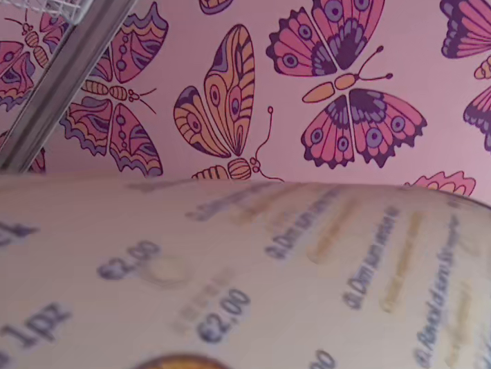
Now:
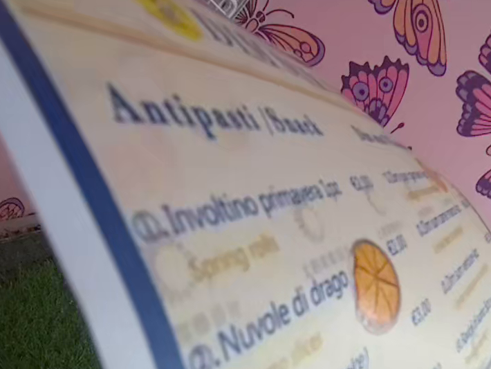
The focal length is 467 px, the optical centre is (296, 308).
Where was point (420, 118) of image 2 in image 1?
[401, 40]
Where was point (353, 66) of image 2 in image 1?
out of view
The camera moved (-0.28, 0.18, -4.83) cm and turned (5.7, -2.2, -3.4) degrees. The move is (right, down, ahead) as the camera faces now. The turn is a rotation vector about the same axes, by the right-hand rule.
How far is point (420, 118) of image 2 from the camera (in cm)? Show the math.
In image 1: (401, 40)
Lens distortion: small, but non-square pixels can throw off triangulation
Depth ≈ 69.0 cm
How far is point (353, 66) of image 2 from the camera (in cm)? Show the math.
In image 1: out of view, so can't triangulate
Depth ≈ 68.2 cm
